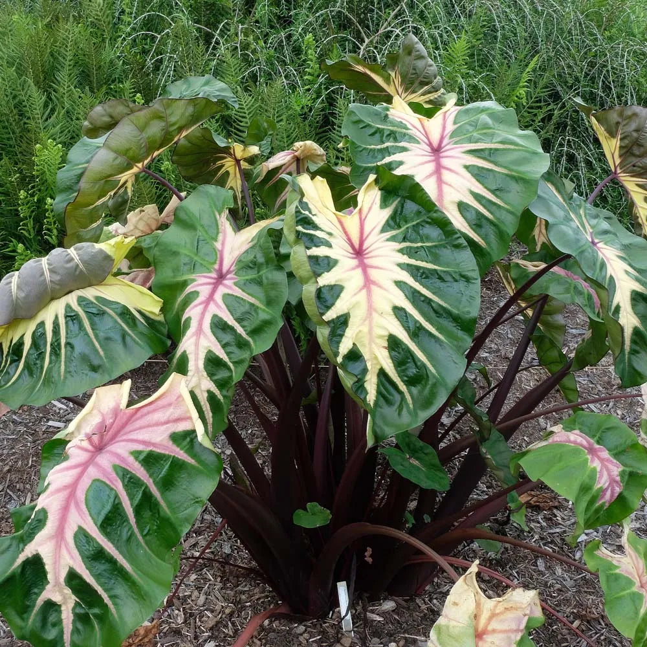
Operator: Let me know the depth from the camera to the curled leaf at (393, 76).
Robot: It's roughly 206.0 cm from the lens.
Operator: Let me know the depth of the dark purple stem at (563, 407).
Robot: It's roughly 169.7 cm from the lens.
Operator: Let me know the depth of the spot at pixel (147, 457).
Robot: It's roughly 131.4 cm from the lens.
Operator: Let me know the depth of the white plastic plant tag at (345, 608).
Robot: It's roughly 174.8 cm from the lens.
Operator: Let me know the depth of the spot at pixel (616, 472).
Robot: It's roughly 150.2 cm from the lens.
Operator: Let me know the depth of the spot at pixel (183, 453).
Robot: It's roughly 131.6 cm from the lens.
